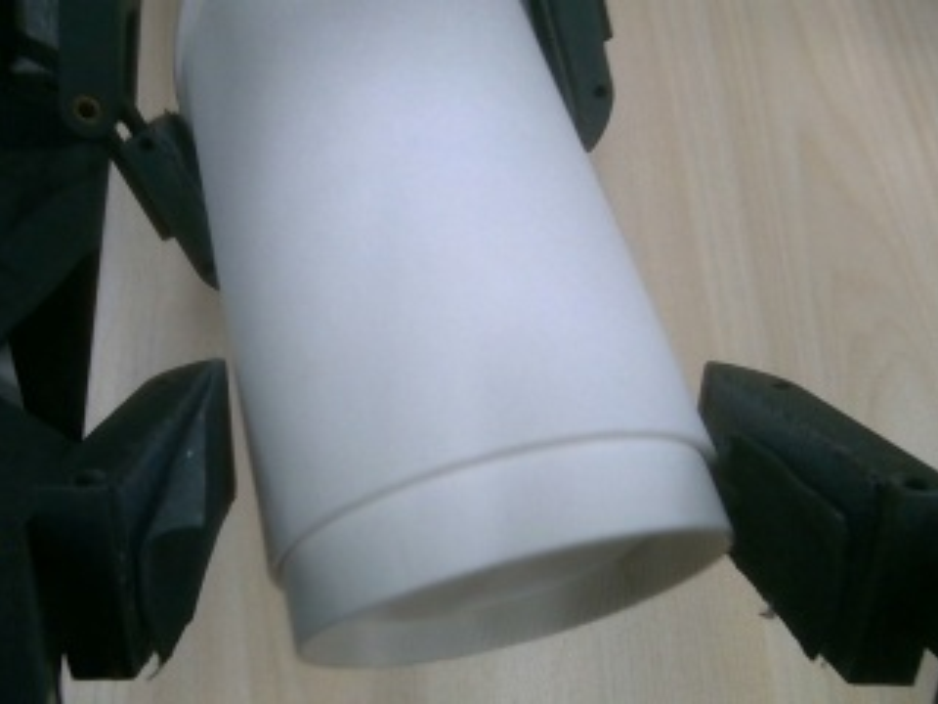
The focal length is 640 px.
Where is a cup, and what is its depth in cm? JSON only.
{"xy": [438, 335], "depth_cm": 6.9}
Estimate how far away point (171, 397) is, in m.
0.082
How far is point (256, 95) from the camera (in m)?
0.104
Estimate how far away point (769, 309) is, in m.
0.211
